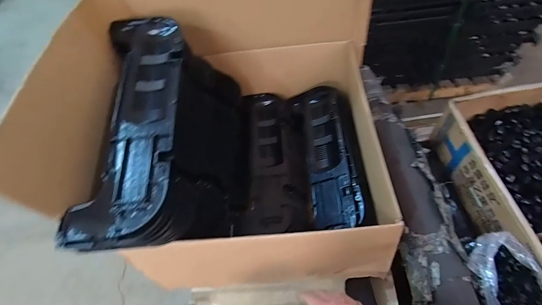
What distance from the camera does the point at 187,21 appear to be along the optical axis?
2.400 feet

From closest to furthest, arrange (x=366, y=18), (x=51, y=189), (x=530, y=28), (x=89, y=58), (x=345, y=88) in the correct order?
(x=51, y=189), (x=89, y=58), (x=366, y=18), (x=345, y=88), (x=530, y=28)

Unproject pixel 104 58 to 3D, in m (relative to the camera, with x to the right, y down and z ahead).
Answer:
(-0.358, -0.206, 0.656)

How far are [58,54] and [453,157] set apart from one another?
0.941 metres

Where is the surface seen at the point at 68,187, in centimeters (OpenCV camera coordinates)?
(-34.3, 5.8, 53.4)

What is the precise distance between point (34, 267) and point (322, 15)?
1.827 metres

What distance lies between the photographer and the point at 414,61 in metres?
1.720

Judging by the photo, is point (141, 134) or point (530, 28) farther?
point (530, 28)

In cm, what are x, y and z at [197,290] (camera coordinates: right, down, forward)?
(-18.8, 36.0, 80.4)

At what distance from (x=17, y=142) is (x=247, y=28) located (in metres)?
0.523

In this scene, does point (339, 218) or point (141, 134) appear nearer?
point (141, 134)

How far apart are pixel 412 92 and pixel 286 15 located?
1468mm

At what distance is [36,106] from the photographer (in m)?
0.486

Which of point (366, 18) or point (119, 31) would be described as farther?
point (366, 18)

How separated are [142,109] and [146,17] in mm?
262

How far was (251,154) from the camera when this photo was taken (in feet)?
2.882

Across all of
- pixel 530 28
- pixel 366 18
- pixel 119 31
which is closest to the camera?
pixel 119 31

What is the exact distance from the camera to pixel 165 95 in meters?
0.608

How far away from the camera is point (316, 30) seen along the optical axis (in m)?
0.725

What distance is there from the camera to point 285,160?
84.9 cm

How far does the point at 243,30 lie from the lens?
0.752 meters

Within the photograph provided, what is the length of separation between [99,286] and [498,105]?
5.964ft

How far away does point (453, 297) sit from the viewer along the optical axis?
538mm
